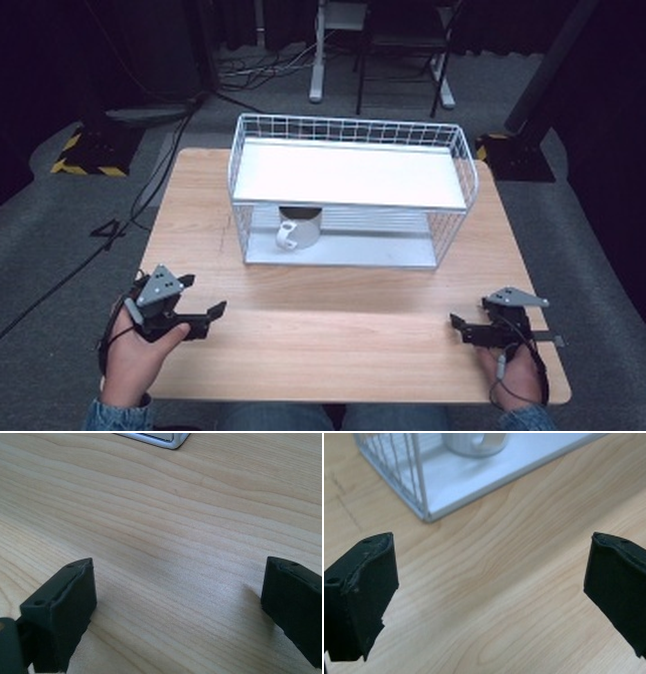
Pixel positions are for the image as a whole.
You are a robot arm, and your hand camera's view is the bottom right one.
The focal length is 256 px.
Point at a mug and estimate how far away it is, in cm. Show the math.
Pixel: (476, 433)
Endpoints: (442, 435), (509, 435)
Size in the image = 509 - 442 = 67 px
Actual size ≈ 7.5 cm
Depth = focal length * actual size / size in the image = 256 * 7.5 / 67 = 28.7 cm
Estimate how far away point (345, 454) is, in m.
0.307
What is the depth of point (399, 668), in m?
0.171
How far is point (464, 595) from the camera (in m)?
0.204
